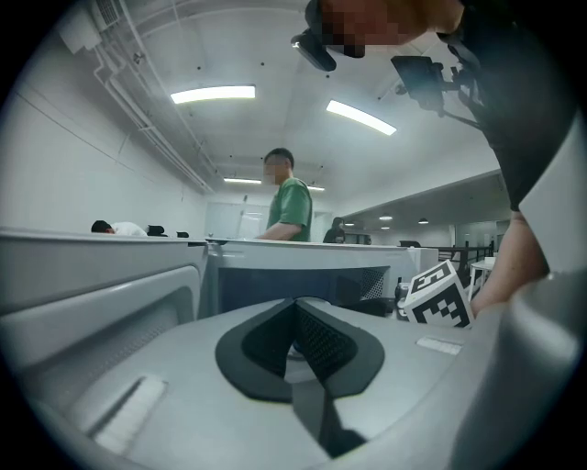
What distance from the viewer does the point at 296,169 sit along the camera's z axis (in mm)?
5174

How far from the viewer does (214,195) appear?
5.313 meters

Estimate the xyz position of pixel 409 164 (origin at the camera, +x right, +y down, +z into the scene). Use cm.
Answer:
(280.0, -163.7, 254.6)

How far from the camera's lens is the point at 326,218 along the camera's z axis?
237.68 inches

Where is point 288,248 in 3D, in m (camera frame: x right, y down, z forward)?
(-0.006, 0.021, 0.185)

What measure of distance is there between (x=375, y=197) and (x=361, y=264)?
14.890 feet

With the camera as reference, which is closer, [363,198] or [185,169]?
[185,169]

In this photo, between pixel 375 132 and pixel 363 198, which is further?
pixel 363 198

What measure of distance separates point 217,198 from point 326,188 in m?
4.828

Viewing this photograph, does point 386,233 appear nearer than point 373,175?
No

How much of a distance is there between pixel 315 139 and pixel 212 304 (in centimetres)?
436.1

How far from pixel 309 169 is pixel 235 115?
334.4cm

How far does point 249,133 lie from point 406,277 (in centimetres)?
435.6

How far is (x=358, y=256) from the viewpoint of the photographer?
0.208 m

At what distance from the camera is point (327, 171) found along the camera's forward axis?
5.279 metres

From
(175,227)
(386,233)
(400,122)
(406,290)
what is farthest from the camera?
(386,233)

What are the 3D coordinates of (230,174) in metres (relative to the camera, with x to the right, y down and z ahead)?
(-2.560, -2.381, 5.167)

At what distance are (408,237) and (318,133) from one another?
783.4 centimetres

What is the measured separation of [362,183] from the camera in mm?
4359

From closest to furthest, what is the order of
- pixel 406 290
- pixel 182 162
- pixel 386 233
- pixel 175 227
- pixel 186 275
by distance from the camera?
pixel 186 275 < pixel 406 290 < pixel 182 162 < pixel 175 227 < pixel 386 233

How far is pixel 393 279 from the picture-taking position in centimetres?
22.4

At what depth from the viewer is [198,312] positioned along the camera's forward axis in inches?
4.87

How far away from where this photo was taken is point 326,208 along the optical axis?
606.8 cm
